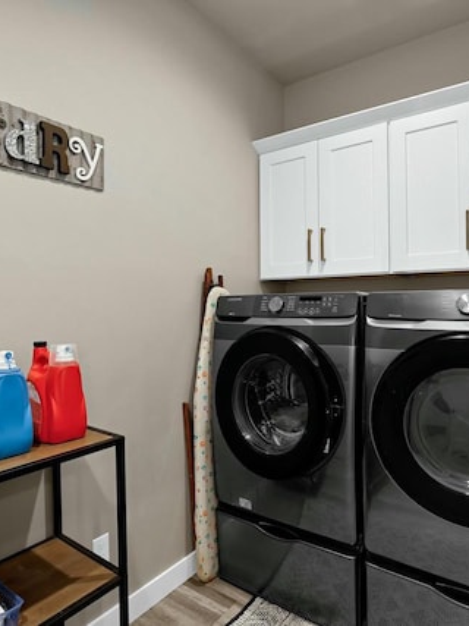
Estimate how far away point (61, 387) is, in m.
1.25
